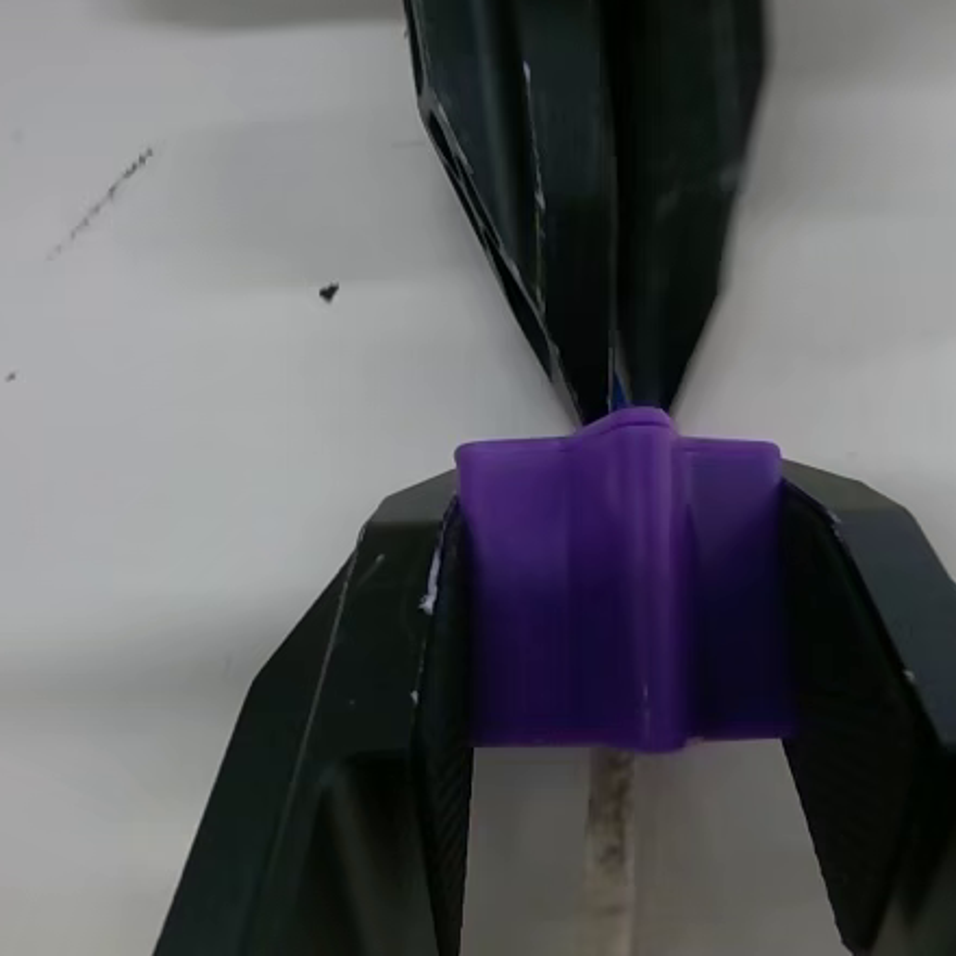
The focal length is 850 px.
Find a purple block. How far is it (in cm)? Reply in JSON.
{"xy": [624, 533], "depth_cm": 7.7}
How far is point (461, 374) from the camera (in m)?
0.107
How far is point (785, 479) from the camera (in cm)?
8.4
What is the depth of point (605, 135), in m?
0.087
